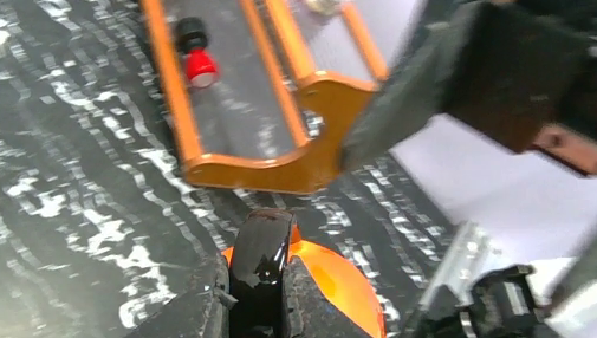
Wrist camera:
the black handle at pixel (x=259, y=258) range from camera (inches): 5.3
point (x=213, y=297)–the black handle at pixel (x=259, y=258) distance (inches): 1.3
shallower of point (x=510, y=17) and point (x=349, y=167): point (x=349, y=167)
